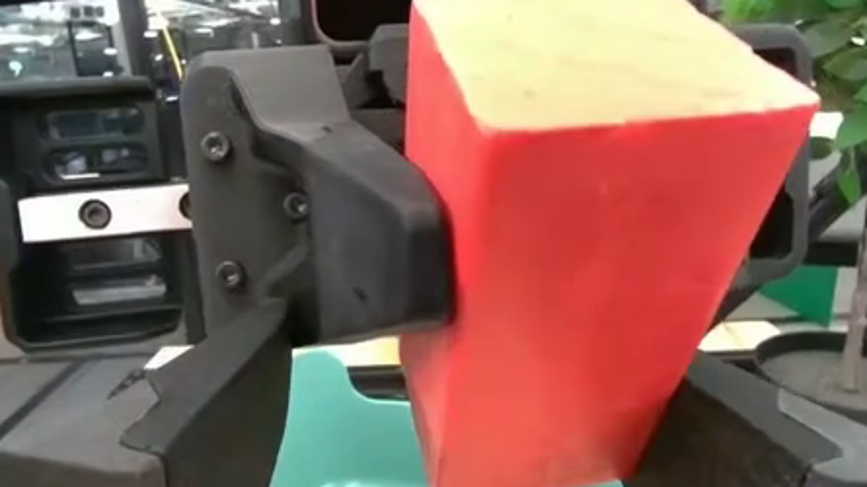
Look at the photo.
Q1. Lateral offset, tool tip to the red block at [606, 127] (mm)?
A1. Right 8 millimeters

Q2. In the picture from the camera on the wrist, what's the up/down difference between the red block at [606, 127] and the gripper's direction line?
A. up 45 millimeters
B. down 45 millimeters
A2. A

